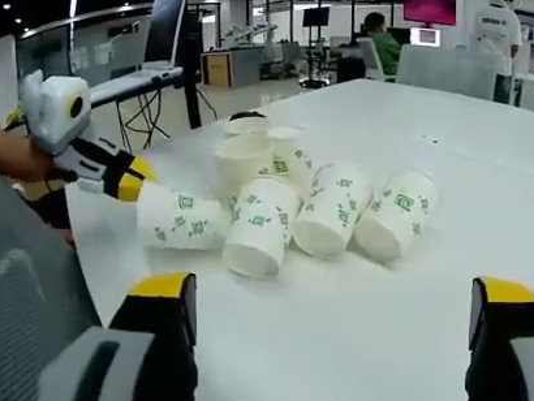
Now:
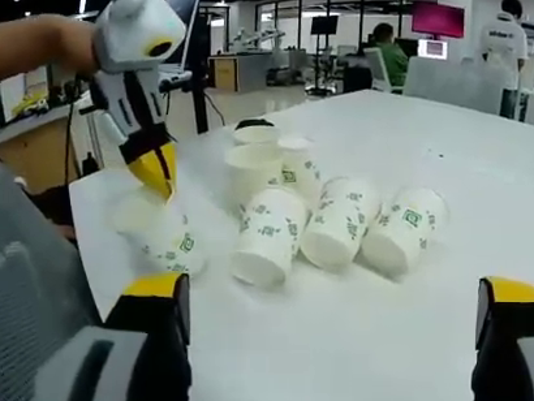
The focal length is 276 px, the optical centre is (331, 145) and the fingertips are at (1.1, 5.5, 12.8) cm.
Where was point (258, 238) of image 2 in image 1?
[249, 228]
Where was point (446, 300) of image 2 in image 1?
[440, 285]
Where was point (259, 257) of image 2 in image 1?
[252, 247]
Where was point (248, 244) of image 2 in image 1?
[239, 234]
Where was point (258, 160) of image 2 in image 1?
[248, 151]
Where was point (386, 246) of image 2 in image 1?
[378, 232]
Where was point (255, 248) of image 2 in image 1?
[247, 238]
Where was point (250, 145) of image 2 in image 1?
[240, 136]
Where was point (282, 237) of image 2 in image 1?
[273, 226]
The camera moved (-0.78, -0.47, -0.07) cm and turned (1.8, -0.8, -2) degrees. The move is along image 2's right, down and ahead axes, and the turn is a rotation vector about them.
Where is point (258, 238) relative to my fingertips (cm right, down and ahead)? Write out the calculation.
In image 1: (249, 228)
Lens distortion: small
With the camera's turn undone = (249, 228) rotated by (-1.8, 0.8, 2) degrees = (249, 234)
Parallax in x = 249 - 258 = -9 px, too small to triangulate
Depth: about 22.4 cm
Right of the camera: about -6.3 cm
Down from the camera: about 8.1 cm
From the fingertips = (right, down, depth) - fingertips = (-6.3, 8.1, 22.4) - (1.1, 5.5, 12.8) = (-7.4, 2.6, 9.6) cm
Between the fingers? no
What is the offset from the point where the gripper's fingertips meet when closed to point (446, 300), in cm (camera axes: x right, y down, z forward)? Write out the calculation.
In image 1: (440, 285)
Lens distortion: too large to triangulate
Depth: about 21.9 cm
Right of the camera: about 11.0 cm
Down from the camera: about 14.9 cm
From the fingertips = (right, down, depth) - fingertips = (11.0, 14.9, 21.9) - (1.1, 5.5, 12.8) = (9.9, 9.4, 9.1) cm
Between the fingers? no
